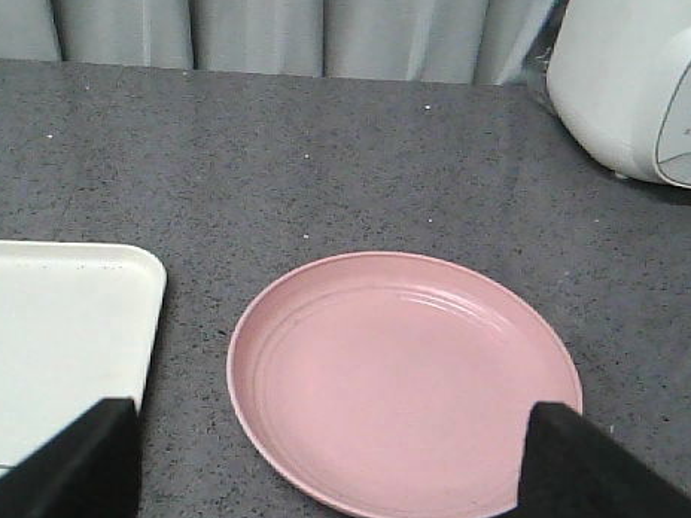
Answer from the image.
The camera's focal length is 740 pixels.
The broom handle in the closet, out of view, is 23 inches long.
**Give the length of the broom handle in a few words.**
23 inches

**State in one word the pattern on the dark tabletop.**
Speckled

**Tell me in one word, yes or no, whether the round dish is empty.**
Yes

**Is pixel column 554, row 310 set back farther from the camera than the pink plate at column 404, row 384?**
Yes

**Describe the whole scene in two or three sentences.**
An empty pink plate sits on a dark speckled surface, with part of a white rectangular tray to its left. A rounded white object is at the upper right, and a pale grey pleated backdrop runs along the top. Two dark gripper fingers reach in from the bottom corners.

